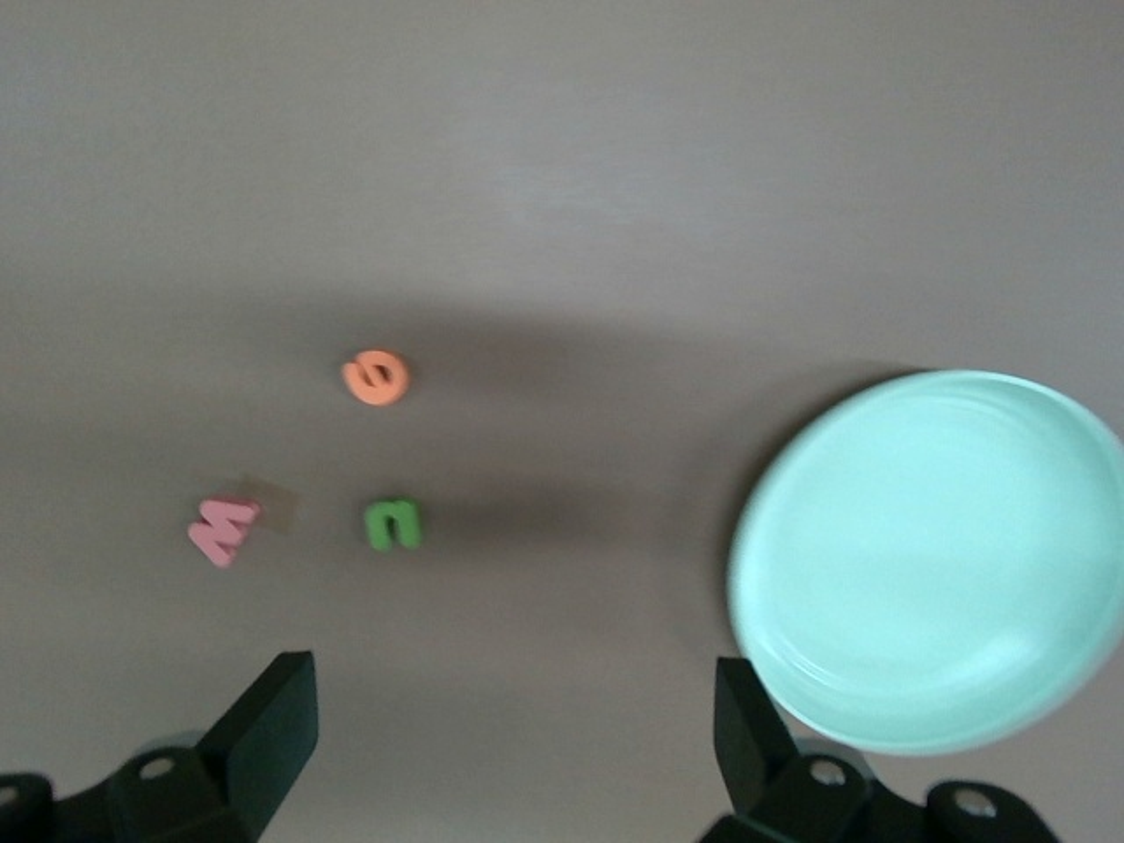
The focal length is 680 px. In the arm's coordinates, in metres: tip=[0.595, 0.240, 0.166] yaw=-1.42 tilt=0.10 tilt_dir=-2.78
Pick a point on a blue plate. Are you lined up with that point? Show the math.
Blue plate: pixel (926, 561)
Going straight down, the gripper lands at: (533, 473)
Error right in the picture ~ 0.200 m
Error up in the picture ~ -0.051 m
Picture right, in the arm's axes = (cos(yaw), sin(yaw)) = (cos(-1.42), sin(-1.42)) = (0.150, -0.989)
Picture up, in the arm's axes = (-sin(yaw), cos(yaw)) = (0.989, 0.150)
Move = error right * picture right + error up * picture up = 0.200 * (0.150, -0.989) + (-0.051) * (0.989, 0.150) = (-0.020, -0.205) m
Goal = tip + move = (0.595, 0.240) + (-0.020, -0.205) = (0.575, 0.035) m
Distance to move = sqrt((-0.020)**2 + (-0.205)**2) = 0.206 m
Lined up (within 0.02 m)? 0.206 >= 0.02, so no
